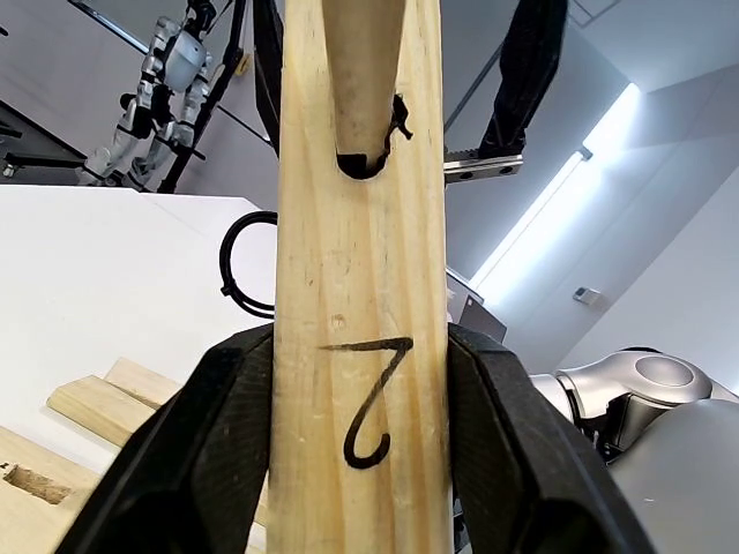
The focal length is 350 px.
So how far away from us is pixel 82,375 in this picture? In m, please. Just the number.
0.329

distance camera pixel 439,90
In m, please. Just the number.
0.096

What distance is pixel 88,227 from the camera at? In m, please. Just the number.
0.541

How far is pixel 62,343 located from pixel 439,90? In m, please. Just the number.
0.419

